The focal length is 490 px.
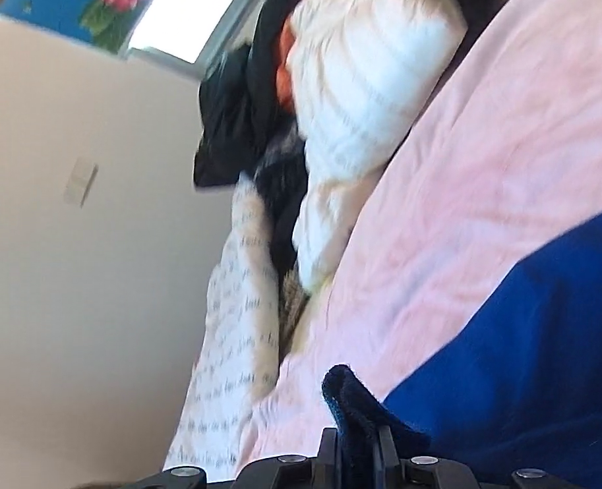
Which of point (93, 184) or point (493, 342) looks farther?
point (93, 184)

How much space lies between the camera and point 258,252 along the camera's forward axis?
901mm

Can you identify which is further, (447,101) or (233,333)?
(233,333)

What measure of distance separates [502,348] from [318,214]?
42.9cm

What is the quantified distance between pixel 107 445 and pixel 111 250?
0.859m

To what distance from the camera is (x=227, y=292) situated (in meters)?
1.104

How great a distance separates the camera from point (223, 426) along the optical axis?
0.791 m

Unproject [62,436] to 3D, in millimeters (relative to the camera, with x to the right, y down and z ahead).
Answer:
(-1080, 799, 1878)

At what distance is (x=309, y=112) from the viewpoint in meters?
0.680

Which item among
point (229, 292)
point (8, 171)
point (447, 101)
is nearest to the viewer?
point (447, 101)

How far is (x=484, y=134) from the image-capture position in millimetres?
398

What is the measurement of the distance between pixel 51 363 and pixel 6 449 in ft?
1.651

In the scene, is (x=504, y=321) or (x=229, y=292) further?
(x=229, y=292)

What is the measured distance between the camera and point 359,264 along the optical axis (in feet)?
1.886

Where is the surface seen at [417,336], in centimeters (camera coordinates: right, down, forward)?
(9.1, 7.1, 37.3)

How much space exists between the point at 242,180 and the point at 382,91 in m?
0.529

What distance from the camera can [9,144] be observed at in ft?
5.772

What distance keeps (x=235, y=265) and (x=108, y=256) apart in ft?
3.373

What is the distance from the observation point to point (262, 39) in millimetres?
838

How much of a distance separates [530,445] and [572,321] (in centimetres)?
6.9

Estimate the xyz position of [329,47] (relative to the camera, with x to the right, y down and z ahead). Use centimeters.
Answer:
(3.3, -27.1, 63.3)

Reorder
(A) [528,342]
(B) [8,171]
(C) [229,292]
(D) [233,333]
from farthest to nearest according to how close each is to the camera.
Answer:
(B) [8,171] → (C) [229,292] → (D) [233,333] → (A) [528,342]

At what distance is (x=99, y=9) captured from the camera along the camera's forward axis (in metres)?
1.777
